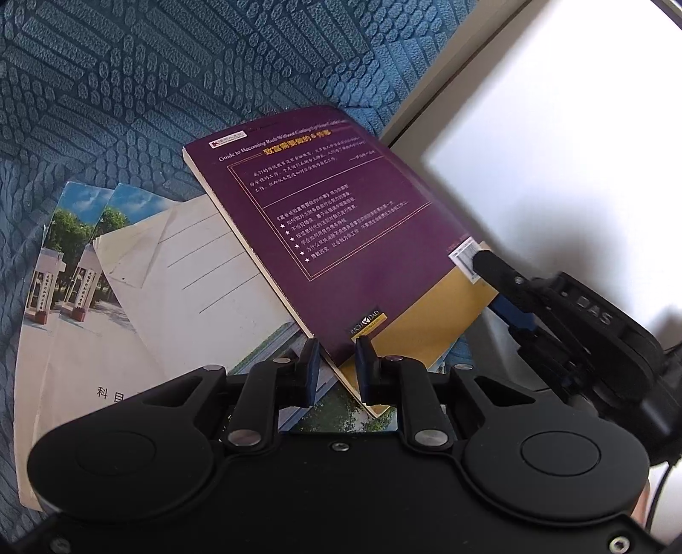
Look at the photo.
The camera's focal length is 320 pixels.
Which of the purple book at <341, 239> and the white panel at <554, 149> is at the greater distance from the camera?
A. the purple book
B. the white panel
B.

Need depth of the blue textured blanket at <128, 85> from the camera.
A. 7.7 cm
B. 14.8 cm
B.

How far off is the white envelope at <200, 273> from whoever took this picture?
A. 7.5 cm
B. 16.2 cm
B.

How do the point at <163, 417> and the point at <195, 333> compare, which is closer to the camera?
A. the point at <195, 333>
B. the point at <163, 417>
B.

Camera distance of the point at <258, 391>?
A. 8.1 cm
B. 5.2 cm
A.

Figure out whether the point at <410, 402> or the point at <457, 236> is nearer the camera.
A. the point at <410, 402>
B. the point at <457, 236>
A.

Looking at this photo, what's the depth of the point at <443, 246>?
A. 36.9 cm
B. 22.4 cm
B.

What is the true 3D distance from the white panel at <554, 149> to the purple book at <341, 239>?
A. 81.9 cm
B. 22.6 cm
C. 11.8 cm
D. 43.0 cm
B.

